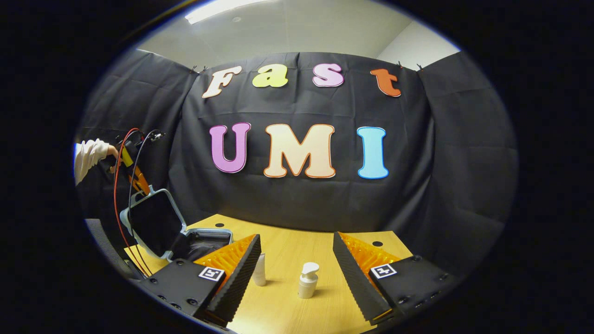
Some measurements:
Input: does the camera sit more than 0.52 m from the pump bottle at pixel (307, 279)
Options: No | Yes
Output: No
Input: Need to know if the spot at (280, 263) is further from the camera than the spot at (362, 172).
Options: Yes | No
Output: No
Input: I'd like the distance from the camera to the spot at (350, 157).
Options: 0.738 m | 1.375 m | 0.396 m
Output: 0.738 m
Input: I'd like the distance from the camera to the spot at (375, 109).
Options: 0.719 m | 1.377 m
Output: 0.719 m
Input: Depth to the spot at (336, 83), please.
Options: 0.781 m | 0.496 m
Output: 0.781 m
